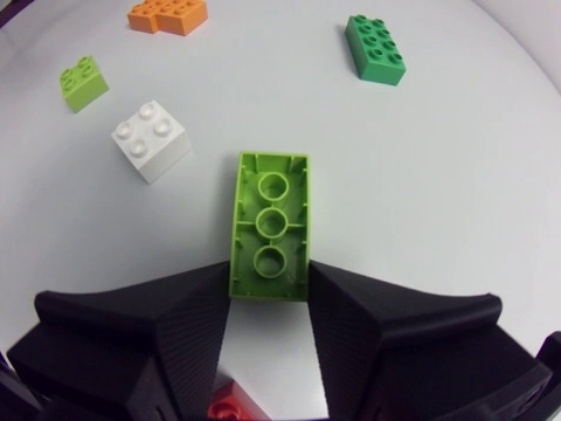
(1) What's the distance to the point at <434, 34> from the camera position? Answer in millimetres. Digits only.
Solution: 212
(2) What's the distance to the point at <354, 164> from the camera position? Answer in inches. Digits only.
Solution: 5.8
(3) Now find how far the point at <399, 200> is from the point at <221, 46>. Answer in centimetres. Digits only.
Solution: 16.3
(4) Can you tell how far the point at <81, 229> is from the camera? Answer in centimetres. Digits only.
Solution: 11.9
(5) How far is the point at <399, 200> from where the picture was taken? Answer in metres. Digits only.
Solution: 0.143
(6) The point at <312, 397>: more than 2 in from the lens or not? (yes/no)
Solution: yes
